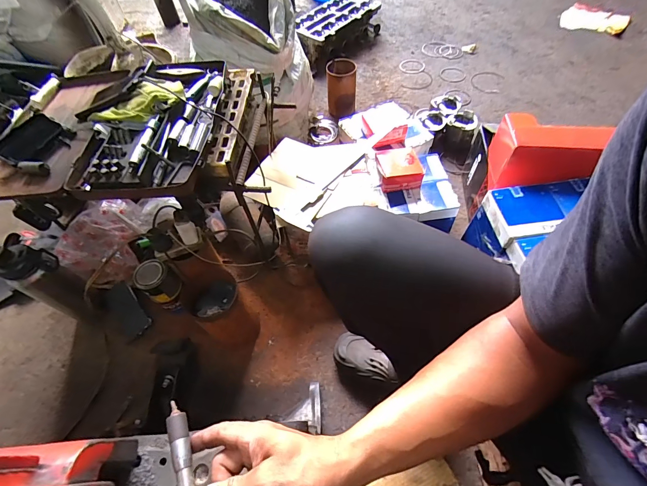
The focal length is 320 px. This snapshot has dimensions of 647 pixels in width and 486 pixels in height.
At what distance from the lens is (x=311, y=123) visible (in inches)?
44.62

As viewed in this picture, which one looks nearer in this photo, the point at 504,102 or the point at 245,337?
the point at 245,337

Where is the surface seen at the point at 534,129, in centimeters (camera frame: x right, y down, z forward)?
(43.0, -23.0, 65.2)

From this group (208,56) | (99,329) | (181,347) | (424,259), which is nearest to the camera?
(424,259)

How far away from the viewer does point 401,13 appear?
1573mm

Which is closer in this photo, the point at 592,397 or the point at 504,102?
the point at 592,397

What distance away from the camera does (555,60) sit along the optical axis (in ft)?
4.167

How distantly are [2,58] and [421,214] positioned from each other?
173.8 cm

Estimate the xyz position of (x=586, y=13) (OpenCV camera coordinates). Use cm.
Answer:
(116.3, -101.6, 142.0)

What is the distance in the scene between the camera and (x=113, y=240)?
0.744 meters

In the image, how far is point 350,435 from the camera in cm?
29.2

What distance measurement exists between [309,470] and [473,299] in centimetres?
24.1

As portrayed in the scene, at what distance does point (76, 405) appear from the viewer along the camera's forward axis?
677mm

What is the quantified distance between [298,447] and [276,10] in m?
0.935

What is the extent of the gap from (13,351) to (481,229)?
3.635 feet

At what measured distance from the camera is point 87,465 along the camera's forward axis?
0.958 ft

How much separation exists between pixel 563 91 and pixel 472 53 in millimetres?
380

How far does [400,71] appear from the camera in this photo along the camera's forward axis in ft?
4.246

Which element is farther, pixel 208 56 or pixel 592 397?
pixel 208 56

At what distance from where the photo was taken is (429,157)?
0.886 metres

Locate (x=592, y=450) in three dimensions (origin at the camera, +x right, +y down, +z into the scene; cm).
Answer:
(22.4, 17.3, 26.8)

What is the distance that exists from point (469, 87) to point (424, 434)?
1.283m

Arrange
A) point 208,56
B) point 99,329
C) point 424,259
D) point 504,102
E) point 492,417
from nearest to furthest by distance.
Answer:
point 492,417 < point 424,259 < point 99,329 < point 208,56 < point 504,102
